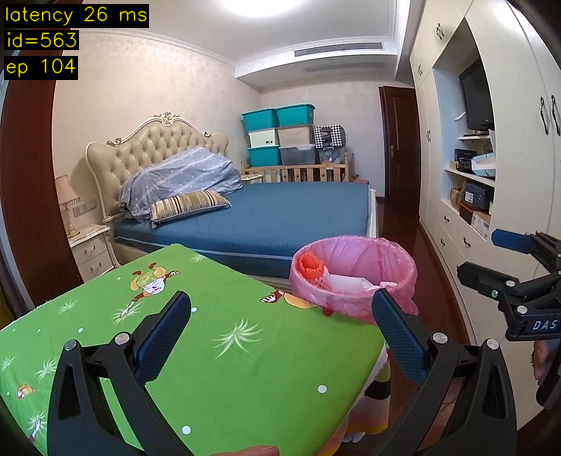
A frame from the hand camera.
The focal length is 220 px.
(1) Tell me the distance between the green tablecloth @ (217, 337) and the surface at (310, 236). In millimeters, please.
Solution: 689
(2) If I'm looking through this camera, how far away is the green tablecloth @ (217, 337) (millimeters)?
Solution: 265
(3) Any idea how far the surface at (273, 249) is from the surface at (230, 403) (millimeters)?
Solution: 725
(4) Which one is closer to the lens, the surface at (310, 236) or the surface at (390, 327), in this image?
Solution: surface at (390, 327)
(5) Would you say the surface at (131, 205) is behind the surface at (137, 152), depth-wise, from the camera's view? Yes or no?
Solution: No.
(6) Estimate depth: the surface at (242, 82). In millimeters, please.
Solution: 3325
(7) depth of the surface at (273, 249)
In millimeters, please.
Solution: 888
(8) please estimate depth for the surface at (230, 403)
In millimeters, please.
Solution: 171
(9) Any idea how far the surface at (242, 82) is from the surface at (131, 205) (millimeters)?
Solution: 3261
